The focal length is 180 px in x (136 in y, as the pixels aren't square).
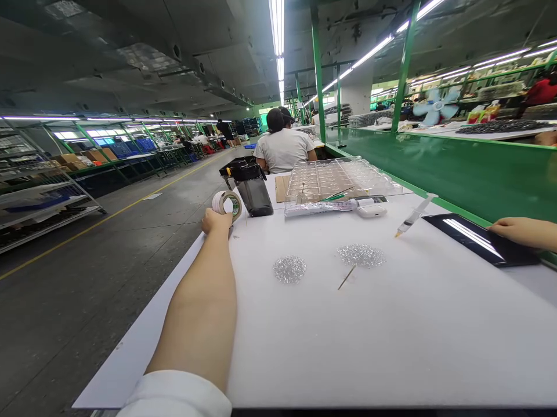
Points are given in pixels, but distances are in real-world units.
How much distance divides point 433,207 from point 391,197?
112mm

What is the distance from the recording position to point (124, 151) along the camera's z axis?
584.6cm

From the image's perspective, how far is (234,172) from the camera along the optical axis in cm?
44.5

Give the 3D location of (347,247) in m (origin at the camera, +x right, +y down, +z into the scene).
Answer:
(0.121, 0.093, 0.321)

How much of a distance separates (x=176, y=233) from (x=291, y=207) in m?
1.941

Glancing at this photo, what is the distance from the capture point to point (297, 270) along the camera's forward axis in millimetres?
289

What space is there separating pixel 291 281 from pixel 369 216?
251mm

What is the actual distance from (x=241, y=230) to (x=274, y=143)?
3.599 feet

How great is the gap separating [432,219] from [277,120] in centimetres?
128.1

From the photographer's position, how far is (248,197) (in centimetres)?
49.2

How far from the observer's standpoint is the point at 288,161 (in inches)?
52.52

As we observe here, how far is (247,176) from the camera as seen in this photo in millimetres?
454

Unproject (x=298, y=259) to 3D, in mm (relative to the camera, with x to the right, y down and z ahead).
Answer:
(34, 117, 311)

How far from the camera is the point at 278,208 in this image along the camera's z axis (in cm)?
56.0

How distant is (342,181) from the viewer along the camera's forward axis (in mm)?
631

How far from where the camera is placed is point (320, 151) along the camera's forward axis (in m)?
1.774

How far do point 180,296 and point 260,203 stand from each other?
33.4 cm

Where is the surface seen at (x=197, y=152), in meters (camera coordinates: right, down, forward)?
(-3.141, -2.901, 7.211)
